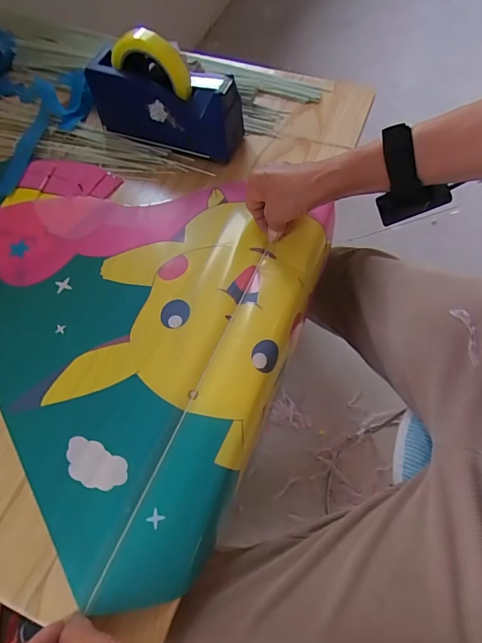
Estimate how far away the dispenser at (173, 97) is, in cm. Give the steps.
Opposite edges: (84, 71), (242, 118)
Actual size ~ 21.9 cm
Size in pixels = sqrt((242 - 84)**2 + (118 - 71)**2) = 165 px
Focal length ~ 400 px
Distance from the camera = focal length * actual size / size in pixels = 400 * 21.9 / 165 = 53.1 cm
